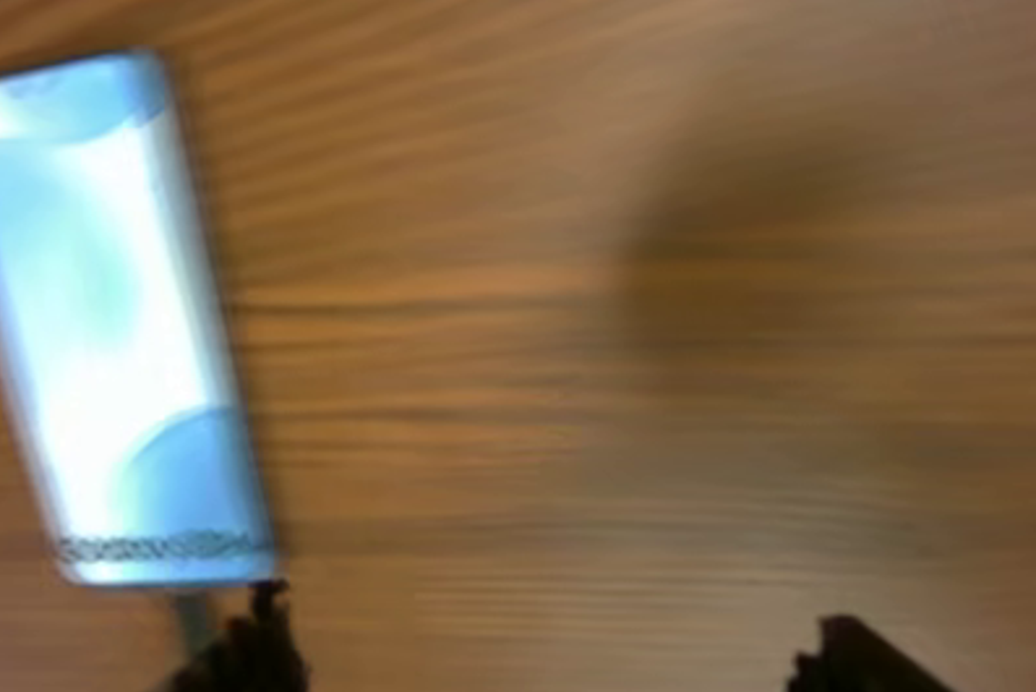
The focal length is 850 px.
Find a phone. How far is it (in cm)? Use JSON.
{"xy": [50, 137], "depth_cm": 23.5}
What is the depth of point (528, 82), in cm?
21.1
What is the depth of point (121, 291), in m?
0.242
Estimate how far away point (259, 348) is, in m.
0.246
